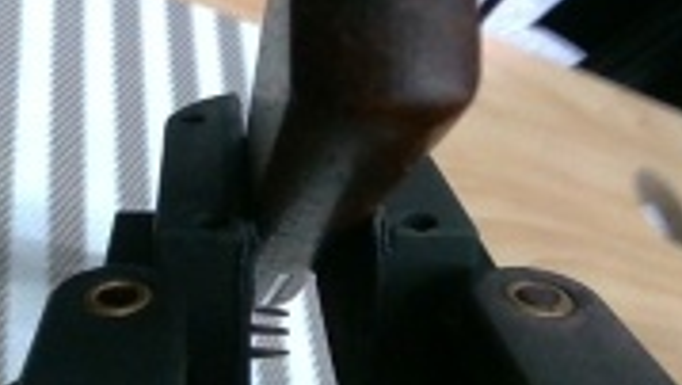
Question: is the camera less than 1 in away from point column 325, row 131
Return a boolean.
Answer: false

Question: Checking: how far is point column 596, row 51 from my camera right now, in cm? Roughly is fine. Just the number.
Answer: 158

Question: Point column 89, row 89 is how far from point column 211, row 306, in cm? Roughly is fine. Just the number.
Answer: 20

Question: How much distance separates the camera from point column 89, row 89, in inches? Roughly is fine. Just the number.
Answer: 10

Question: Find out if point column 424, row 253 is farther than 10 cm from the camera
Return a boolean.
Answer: false

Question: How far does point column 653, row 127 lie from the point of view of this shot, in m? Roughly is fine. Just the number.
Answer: 0.53

